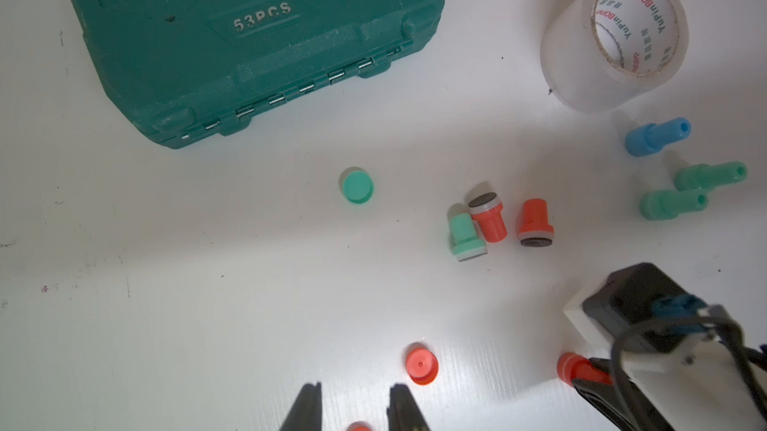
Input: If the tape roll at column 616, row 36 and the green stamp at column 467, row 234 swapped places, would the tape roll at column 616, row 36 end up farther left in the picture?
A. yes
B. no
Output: A.
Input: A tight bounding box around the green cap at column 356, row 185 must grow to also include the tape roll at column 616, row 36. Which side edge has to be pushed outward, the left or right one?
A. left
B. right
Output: B.
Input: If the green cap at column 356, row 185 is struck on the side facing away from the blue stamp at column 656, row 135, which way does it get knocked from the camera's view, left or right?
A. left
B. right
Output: B.
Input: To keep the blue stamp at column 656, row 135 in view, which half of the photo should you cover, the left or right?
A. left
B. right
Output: A.
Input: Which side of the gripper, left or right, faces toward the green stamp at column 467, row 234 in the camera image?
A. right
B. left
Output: A.
